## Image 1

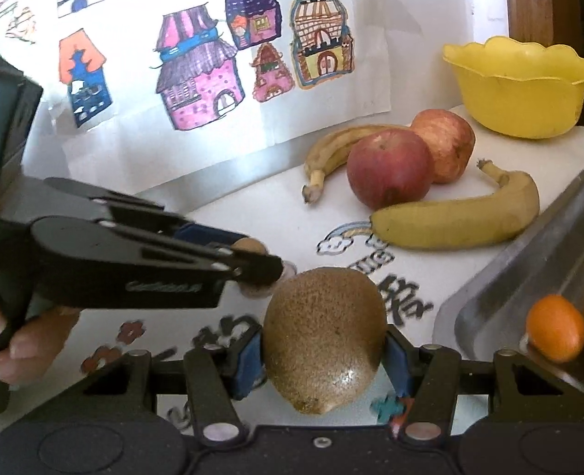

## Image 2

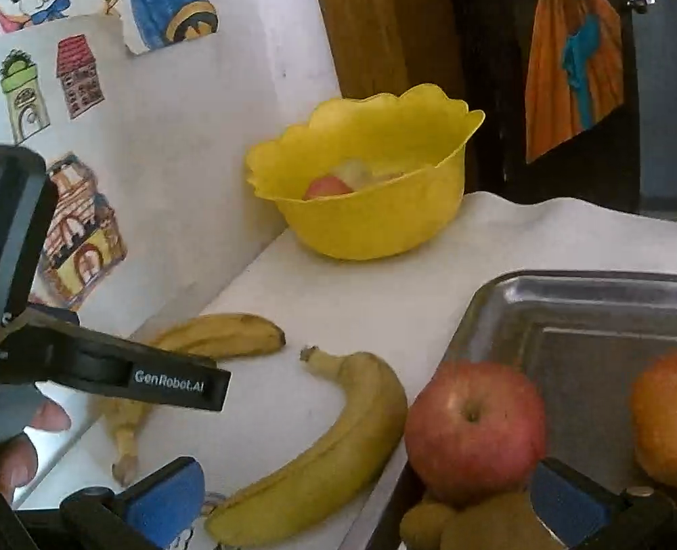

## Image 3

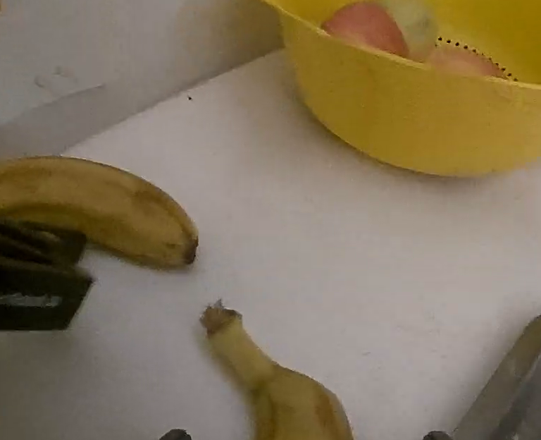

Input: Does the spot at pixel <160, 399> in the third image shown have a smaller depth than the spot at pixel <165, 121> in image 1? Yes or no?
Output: yes
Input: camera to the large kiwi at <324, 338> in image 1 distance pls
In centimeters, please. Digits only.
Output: 11.0
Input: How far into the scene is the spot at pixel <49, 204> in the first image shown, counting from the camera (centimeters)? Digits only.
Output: 14.0
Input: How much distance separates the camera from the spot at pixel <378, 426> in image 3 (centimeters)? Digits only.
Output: 17.5
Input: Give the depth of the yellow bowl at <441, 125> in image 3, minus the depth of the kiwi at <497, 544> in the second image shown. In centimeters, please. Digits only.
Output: 6.3
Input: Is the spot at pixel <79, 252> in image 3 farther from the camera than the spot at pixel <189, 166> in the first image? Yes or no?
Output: no
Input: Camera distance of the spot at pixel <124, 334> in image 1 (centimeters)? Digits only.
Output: 20.4
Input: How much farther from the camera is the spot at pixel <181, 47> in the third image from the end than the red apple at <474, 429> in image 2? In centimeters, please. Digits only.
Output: 5.4
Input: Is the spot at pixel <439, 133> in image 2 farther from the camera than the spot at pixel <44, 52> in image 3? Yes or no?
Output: yes
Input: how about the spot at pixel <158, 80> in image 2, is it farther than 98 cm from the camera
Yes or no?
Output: no
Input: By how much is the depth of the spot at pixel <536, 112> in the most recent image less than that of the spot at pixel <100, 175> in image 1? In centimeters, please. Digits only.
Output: 5.7
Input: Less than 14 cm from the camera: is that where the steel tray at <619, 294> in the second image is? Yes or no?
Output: no
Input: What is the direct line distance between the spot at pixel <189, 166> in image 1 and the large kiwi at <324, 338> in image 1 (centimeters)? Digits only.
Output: 23.8
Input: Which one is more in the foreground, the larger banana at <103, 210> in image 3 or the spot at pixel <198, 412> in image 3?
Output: spot at pixel <198, 412> in image 3
